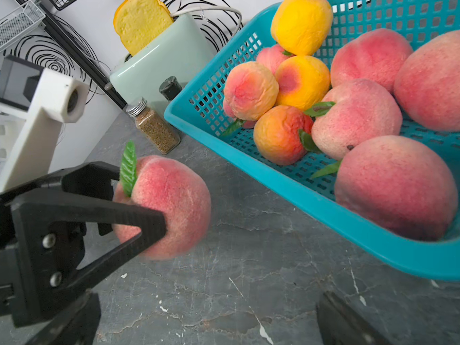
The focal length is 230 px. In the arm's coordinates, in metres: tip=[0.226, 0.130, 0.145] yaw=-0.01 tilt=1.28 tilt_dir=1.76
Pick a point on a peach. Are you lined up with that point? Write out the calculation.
Peach: at (172, 207)
Spot straight below the gripper: (313, 324)
Gap right in the picture ~ -0.038 m
Gap up in the picture ~ 0.047 m
Picture right, in the arm's axes = (cos(yaw), sin(yaw)) = (cos(-0.01), sin(-0.01)) = (1.000, -0.010)
Picture up, in the arm's axes = (-sin(yaw), cos(yaw)) = (0.010, 1.000)
Move = gap right * picture right + gap up * picture up = -0.038 * (1.000, -0.010) + 0.047 * (0.010, 1.000) = (-0.038, 0.047) m
Goal = tip + move = (0.226, 0.130) + (-0.038, 0.047) = (0.188, 0.177) m
Distance to move = sqrt((-0.038)**2 + 0.047**2) = 0.060 m
Lined up (within 0.02 m)? 0.060 >= 0.02, so no
